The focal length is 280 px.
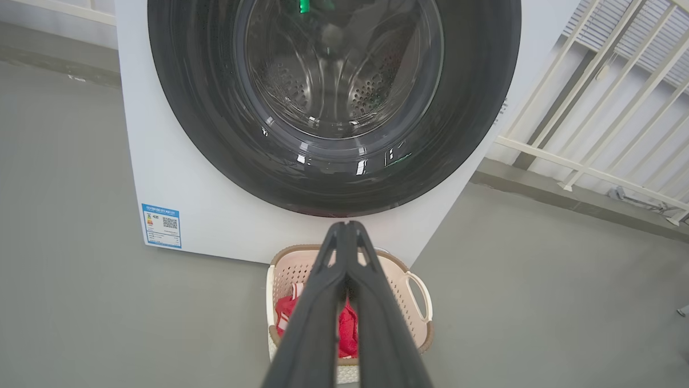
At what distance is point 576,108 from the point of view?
4.600 ft

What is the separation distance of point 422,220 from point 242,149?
0.401 meters

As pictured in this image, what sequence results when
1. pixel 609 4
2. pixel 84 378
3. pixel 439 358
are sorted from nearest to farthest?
pixel 84 378 < pixel 439 358 < pixel 609 4

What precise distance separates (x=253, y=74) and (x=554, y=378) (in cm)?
104.4

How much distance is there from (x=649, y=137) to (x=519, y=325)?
1.366 meters

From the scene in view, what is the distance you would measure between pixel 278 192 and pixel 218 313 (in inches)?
11.07

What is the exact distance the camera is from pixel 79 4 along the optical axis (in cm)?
103.8

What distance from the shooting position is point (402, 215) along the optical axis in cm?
61.7

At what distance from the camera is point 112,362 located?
1.426 ft

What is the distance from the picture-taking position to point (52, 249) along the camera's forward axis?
54.2cm

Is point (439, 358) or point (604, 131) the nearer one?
point (439, 358)

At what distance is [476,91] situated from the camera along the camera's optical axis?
1.419ft

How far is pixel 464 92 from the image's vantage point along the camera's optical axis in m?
0.440

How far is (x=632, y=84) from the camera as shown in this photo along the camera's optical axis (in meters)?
1.264

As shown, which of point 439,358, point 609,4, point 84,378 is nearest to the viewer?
point 84,378

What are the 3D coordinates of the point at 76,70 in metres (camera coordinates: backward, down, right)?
(-1.028, -0.467, -1.010)

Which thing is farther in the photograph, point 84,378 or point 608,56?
point 608,56

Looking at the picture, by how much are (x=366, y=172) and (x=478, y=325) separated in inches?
23.50

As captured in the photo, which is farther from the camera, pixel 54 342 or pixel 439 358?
pixel 439 358

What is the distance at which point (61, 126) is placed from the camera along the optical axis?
2.708 feet

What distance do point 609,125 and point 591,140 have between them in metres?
0.106

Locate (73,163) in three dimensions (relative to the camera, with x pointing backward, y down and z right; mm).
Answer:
(-731, -81, -727)

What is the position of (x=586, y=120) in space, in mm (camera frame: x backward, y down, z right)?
(-1393, -379, 1243)
